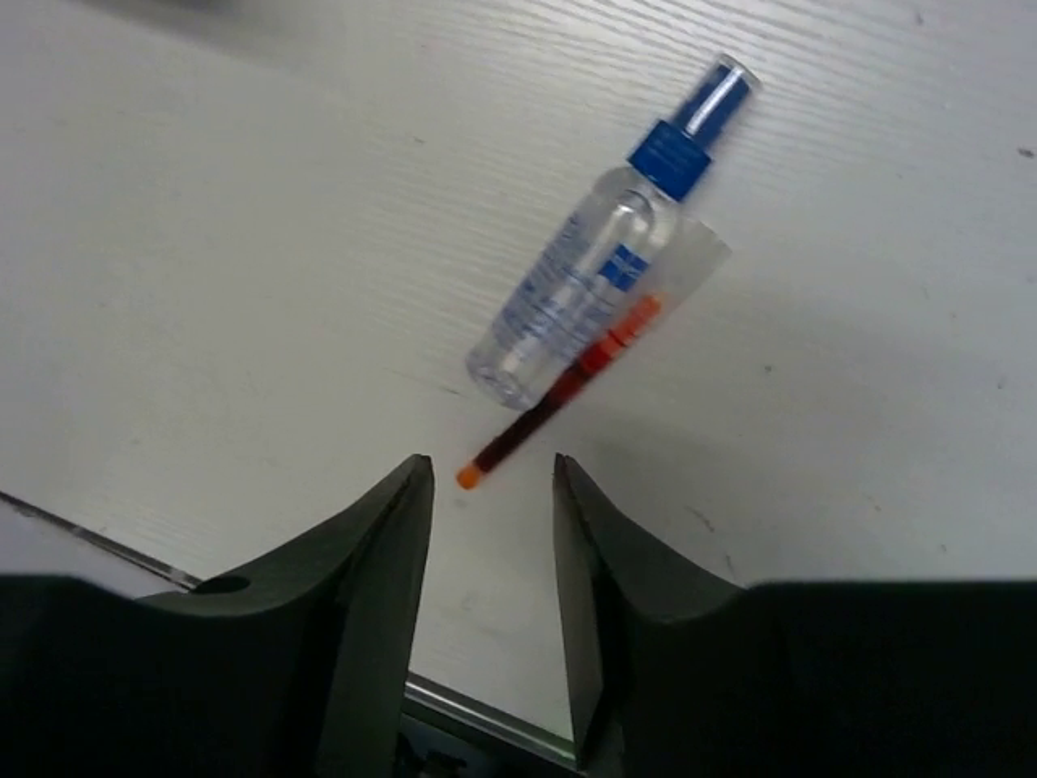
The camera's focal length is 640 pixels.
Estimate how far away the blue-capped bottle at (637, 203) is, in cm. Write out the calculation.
Real size ≈ 13.5 cm
Edges: (495, 398), (739, 64)
Size in pixels = √((739 − 495)² + (398 − 64)²) = 414 px
Distance = focal length × real size ÷ size in pixels = 640 × 13.5 ÷ 414 = 20.9 cm
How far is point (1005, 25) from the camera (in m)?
0.180
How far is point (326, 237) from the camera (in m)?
0.252
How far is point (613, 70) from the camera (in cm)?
20.8
